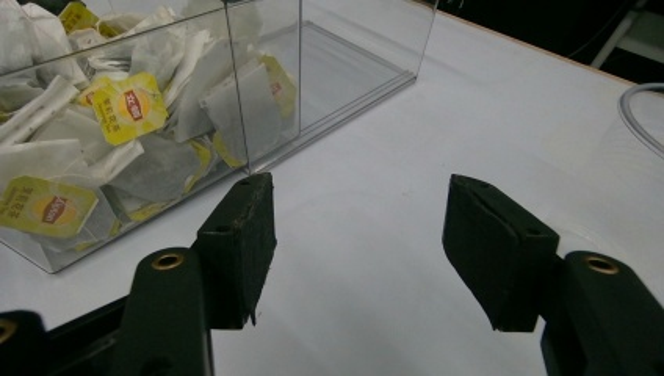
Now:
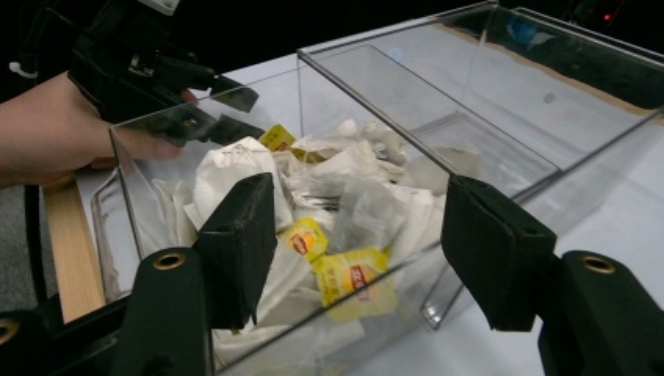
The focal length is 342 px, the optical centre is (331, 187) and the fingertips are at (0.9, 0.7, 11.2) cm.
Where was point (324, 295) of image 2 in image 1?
[103, 124]
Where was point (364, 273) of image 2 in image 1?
[136, 96]
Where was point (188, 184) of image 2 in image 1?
out of view
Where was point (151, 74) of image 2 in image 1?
out of view
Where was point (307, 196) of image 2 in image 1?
[102, 58]
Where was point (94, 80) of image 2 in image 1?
out of view
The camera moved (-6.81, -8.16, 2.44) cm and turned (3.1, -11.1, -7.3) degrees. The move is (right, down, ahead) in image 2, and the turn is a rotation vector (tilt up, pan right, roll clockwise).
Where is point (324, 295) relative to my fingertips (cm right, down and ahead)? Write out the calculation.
In image 1: (103, 124)
Lens distortion: small
With the camera's turn undone = (103, 124) rotated by (-3.1, 11.1, 7.3) degrees = (198, 127)
Parallax in y = 127 - 295 = -168 px
Pixels from centre = 127 - 187 = -60 px
Depth = (focal length * move down - pixels from centre * move ahead) / parallax = (342 * (-8.16) - (-60) * 2.44) / (-168) = (-2790.72 - (-146.4)) / (-168) = -2644.32 / (-168) = 15.7 cm
Right of the camera = (x - centre x) * depth / focal length = (324 - 331) * 15.7 / 342 = -0.3 cm
Down from the camera = (y - centre y) * depth / focal length = (295 - 187) * 15.7 / 342 = 5.0 cm
Offset = (right, down, depth) - fingertips = (-0.3, 5.0, 15.7) - (0.9, 0.7, 11.2) = (-1.2, 4.3, 4.5) cm
Would the fingertips close on that exact spot? no
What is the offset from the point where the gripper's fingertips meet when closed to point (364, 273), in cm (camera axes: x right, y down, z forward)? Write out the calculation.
In image 1: (136, 96)
Lens distortion: small
With the camera's turn undone = (136, 96) rotated by (-3.1, 11.1, 7.3) degrees = (228, 104)
Parallax in y = 104 - 273 = -169 px
Pixels from centre = 104 - 187 = -83 px
Depth = (focal length * move down - pixels from centre * move ahead) / parallax = (342 * (-8.16) - (-83) * 2.44) / (-169) = (-2790.72 - (-202.52)) / (-169) = -2588.2 / (-169) = 15.3 cm
Right of the camera = (x - centre x) * depth / focal length = (364 - 331) * 15.3 / 342 = 1.5 cm
Down from the camera = (y - centre y) * depth / focal length = (273 - 187) * 15.3 / 342 = 3.8 cm
Offset = (right, down, depth) - fingertips = (1.5, 3.8, 15.3) - (0.9, 0.7, 11.2) = (0.6, 3.1, 4.1) cm
Would the fingertips close on that exact spot? no
